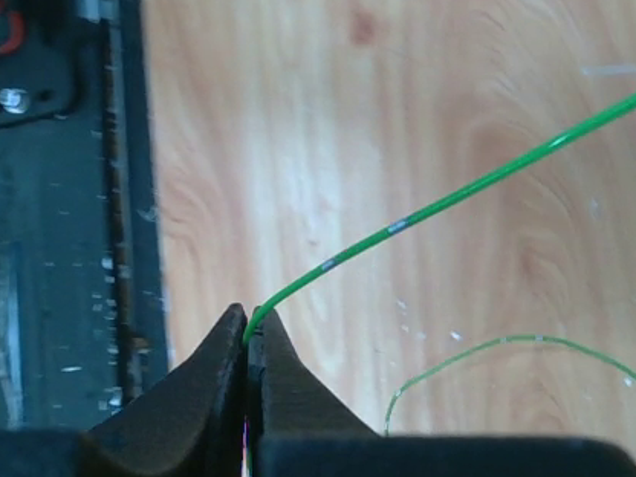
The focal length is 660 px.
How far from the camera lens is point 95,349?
33.9 centimetres

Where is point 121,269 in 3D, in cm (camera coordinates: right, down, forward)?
(-10.4, 1.6, 34.1)

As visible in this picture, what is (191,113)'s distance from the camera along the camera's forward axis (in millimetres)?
329

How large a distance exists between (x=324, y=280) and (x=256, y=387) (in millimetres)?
205

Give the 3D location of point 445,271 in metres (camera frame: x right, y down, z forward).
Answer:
(0.054, 0.014, 0.285)

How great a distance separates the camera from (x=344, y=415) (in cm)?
8.5

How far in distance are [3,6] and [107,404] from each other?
226mm

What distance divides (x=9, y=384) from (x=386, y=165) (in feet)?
0.770

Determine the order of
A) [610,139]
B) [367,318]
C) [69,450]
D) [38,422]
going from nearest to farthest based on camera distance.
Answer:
[69,450], [610,139], [367,318], [38,422]

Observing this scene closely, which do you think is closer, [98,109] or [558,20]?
[558,20]

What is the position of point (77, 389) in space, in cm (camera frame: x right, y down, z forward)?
(-12.8, 8.0, 34.0)

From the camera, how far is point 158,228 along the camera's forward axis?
334 millimetres

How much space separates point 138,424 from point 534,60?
0.811 ft

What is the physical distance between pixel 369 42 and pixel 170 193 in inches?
4.81

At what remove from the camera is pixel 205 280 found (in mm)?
321

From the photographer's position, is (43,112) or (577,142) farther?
(43,112)

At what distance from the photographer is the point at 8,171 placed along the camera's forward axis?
359 millimetres

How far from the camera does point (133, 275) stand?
0.339 meters

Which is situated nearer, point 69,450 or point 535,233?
point 69,450

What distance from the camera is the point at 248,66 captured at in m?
0.320

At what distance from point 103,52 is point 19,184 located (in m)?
0.087

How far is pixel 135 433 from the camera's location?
77 millimetres

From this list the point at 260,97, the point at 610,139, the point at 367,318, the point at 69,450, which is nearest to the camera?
the point at 69,450
